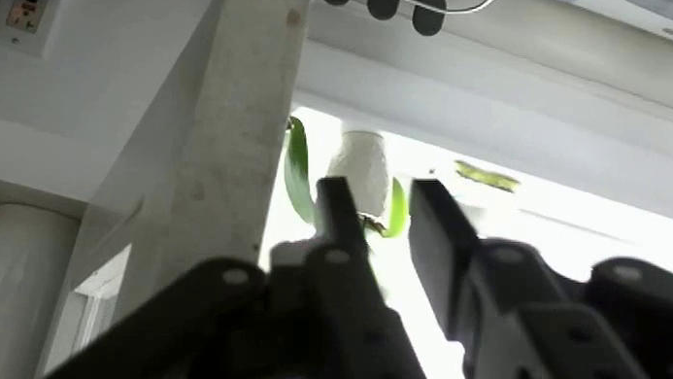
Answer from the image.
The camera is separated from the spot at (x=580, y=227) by 1014 mm.
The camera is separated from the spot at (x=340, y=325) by 102 mm.
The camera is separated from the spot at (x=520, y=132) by 939 mm.
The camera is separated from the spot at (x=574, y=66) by 985 mm.
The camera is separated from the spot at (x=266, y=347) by 122 mm.
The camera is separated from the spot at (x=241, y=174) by 171 mm.
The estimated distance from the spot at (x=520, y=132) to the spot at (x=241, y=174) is 811 mm.
